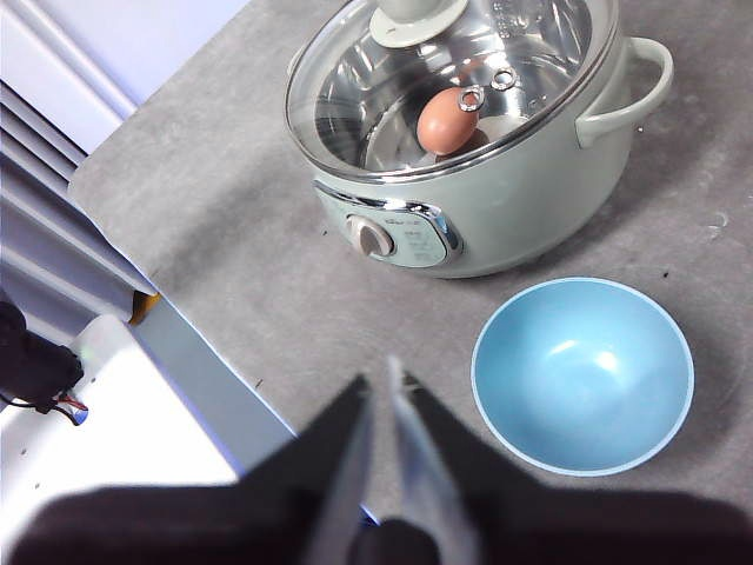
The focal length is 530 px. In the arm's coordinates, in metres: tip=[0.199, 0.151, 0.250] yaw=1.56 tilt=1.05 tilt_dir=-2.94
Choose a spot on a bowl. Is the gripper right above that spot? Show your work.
Bowl: pixel (582, 374)
Spot straight below the gripper: (517, 554)
Error right in the image ≈ 0.059 m
Error up in the image ≈ 0.099 m
Image right, in the arm's axes = (cos(yaw), sin(yaw)) = (cos(1.56), sin(1.56)) = (0.011, 1.000)
Image up, in the arm's axes = (-sin(yaw), cos(yaw)) = (-1.000, 0.011)
Move = error right × image right + error up × image up = 0.059 × (0.011, 1.000) + 0.099 × (-1.000, 0.011) = (-0.098, 0.060) m
New position = tip + move = (0.199, 0.151) + (-0.098, 0.060) = (0.101, 0.211) m
Distance to move = √((-0.098)² + 0.060²) = 0.115 m
Lined up (within 0.02 m)? 0.115 ≥ 0.02, so no
